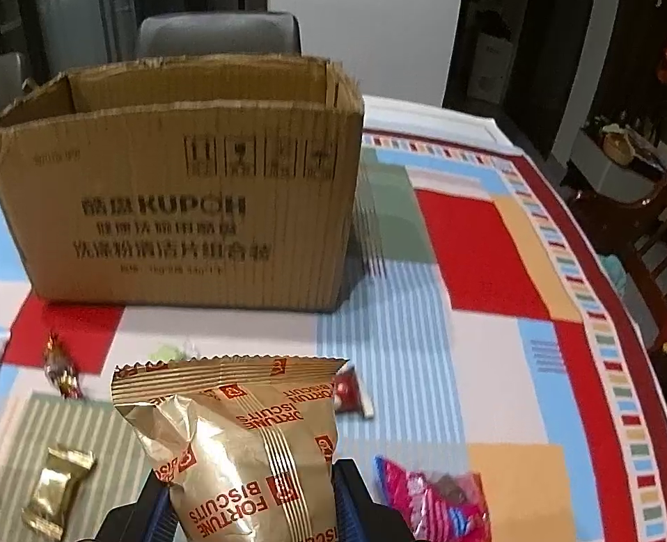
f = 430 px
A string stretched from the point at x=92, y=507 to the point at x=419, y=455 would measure 20 cm.
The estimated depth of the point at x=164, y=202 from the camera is 24 cm.
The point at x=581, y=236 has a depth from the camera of 47 cm.
